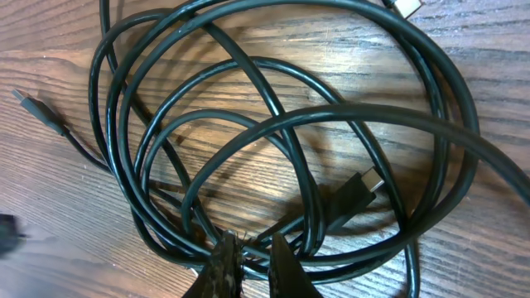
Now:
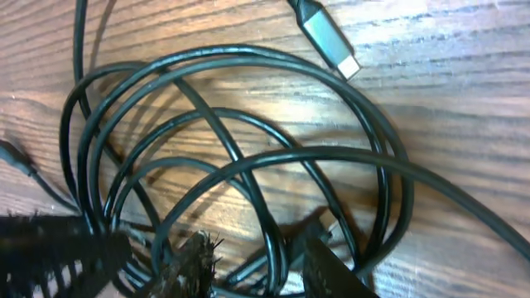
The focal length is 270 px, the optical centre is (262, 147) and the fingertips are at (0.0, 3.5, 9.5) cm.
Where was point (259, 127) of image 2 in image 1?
[298, 78]
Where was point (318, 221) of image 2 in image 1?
[361, 182]
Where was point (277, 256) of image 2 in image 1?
[315, 219]
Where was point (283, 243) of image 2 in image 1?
[322, 206]
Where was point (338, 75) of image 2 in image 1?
[395, 13]
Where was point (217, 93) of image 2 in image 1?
[251, 42]
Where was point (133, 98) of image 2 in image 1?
[161, 47]
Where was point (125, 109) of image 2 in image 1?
[152, 60]
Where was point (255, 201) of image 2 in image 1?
[295, 161]
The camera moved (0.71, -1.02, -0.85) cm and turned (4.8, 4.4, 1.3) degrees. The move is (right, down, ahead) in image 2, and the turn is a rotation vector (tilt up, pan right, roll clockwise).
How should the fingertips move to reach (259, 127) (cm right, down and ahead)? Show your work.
In image 1: (298, 78)
Lens distortion: small
With the camera's turn undone = (298, 78) rotated by (-4.8, -4.4, -1.3) degrees = (275, 102)
Shift in y = 102 - 127 = -25 px
Pixels from centre = 102 - 147 = -45 px
Depth = (focal length * move down - pixels from centre * move ahead) / shift = (270 * (-1.02) - (-45) * (-0.85)) / (-25) = (-275.4 - 38.25) / (-25) = -313.65 / (-25) = 12.5 cm
Right of the camera = (x - centre x) * depth / focal length = (259 - 262) * 12.5 / 270 = -0.1 cm
Down from the camera = (y - centre y) * depth / focal length = (127 - 147) * 12.5 / 270 = -0.9 cm
From the fingertips = (right, down, depth) - fingertips = (-0.1, -0.9, 12.5) - (0.0, 3.5, 9.5) = (-0.1, -4.4, 3.0) cm
Between the fingers? no
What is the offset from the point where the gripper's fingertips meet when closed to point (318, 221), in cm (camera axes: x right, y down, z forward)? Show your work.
In image 1: (361, 182)
Lens distortion: small
With the camera's turn undone = (361, 182) rotated by (-4.8, -4.4, -1.3) degrees = (340, 202)
Shift in x = 340 - 318 = 22 px
Pixels from centre = 340 - 262 = 78 px
Depth = (focal length * move right - pixels from centre * move ahead) / shift = (270 * 0.71 - 78 * (-0.85)) / 22 = (191.7 - (-66.3)) / 22 = 258 / 22 = 11.7 cm
Right of the camera = (x - centre x) * depth / focal length = (318 - 262) * 11.7 / 270 = 2.4 cm
Down from the camera = (y - centre y) * depth / focal length = (221 - 147) * 11.7 / 270 = 3.2 cm
From the fingertips = (right, down, depth) - fingertips = (2.4, 3.2, 11.7) - (0.0, 3.5, 9.5) = (2.4, -0.3, 2.2) cm
Between the fingers? no
